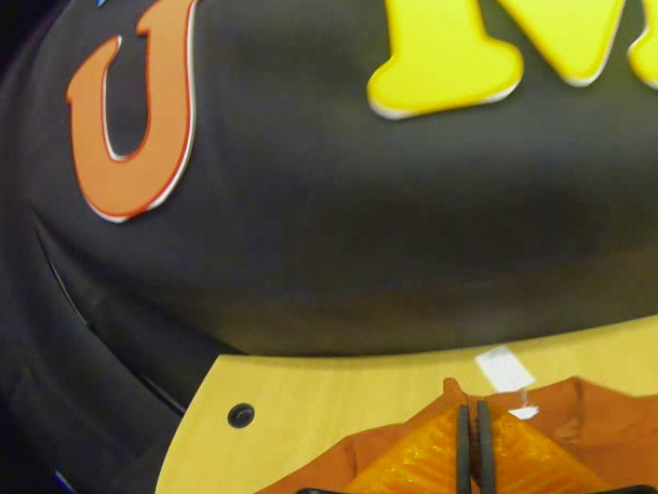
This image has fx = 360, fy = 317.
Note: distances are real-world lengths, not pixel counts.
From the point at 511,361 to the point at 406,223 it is 0.277 m.
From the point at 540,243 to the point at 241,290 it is 0.362 m.
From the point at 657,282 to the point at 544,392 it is 0.215 m.
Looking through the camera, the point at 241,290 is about 0.446 m away.
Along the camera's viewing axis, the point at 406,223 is 0.307 m out.
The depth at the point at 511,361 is 0.395 m.
